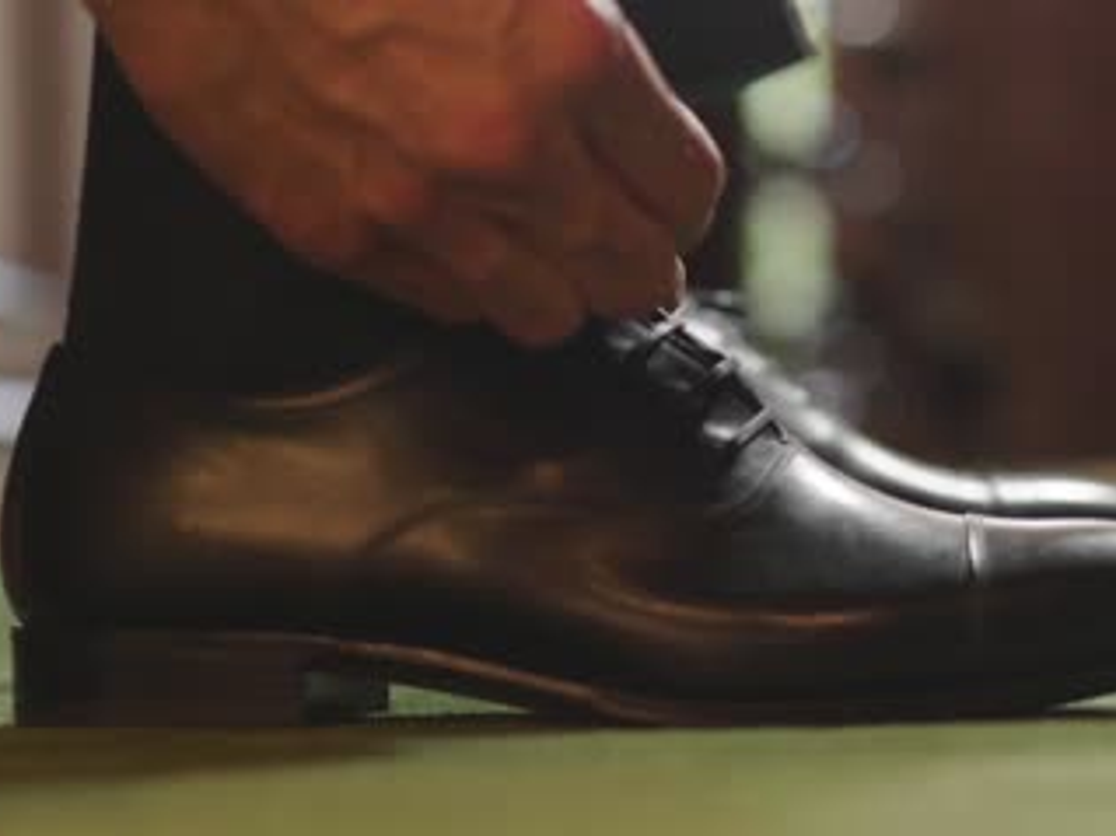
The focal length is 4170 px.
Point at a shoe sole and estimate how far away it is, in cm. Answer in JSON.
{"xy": [372, 666], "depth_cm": 98.2}
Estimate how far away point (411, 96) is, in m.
0.896
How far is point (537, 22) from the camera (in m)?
0.885
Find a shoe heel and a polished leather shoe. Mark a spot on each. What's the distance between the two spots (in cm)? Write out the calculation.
Shoe heel: pixel (183, 680), depth ≈ 99.0 cm
Polished leather shoe: pixel (551, 557), depth ≈ 97.2 cm
Offset across the image ≈ 9.2 cm
Depth offset = 99.0 − 97.2 = 1.8 cm
Distance = √(offset across the image² + depth offset²) = √(9.2² + 1.8²) = 9.4 cm
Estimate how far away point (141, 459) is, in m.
0.987
